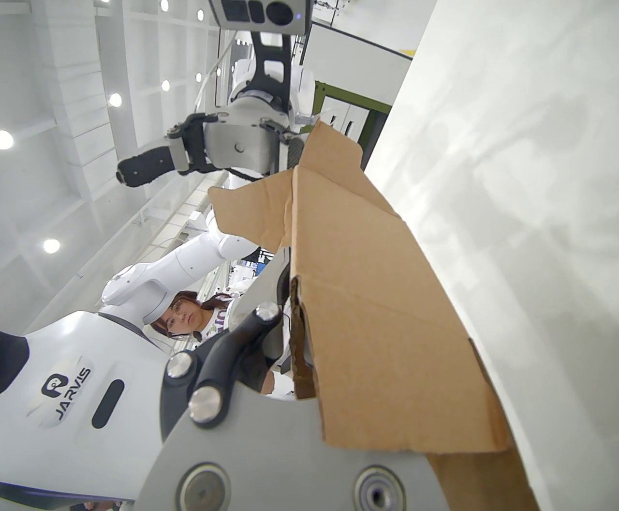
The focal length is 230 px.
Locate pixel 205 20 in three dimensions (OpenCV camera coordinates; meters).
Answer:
(-2.258, -4.992, 4.755)

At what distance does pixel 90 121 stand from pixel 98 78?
716mm

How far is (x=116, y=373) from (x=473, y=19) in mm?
721

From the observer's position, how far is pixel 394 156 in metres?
0.424

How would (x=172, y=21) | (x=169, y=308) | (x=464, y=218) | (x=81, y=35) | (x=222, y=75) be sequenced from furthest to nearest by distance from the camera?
(x=222, y=75) → (x=172, y=21) → (x=81, y=35) → (x=169, y=308) → (x=464, y=218)

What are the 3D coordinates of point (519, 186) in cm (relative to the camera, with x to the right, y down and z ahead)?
(18.6, -5.0, 18.9)

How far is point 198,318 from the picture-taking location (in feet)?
3.106

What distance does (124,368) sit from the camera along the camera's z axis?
35.4cm

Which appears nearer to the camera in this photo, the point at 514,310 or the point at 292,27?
the point at 292,27

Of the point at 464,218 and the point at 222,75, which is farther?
the point at 222,75

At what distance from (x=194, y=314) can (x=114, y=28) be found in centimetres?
503.1

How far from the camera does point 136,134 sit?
4.118 meters

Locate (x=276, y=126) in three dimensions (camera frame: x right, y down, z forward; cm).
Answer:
(-2.2, -8.7, 16.8)

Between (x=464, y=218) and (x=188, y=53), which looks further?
(x=188, y=53)

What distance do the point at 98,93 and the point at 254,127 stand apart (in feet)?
17.537

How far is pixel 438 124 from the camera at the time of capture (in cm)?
31.0

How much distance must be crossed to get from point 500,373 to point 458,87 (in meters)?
0.326

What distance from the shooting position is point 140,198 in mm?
4883

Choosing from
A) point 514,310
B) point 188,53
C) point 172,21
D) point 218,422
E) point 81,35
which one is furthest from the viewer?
point 188,53

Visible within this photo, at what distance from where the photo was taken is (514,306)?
0.175 m

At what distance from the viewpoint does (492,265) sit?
0.666 ft

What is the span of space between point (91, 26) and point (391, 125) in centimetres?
527.6

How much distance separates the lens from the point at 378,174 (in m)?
0.480
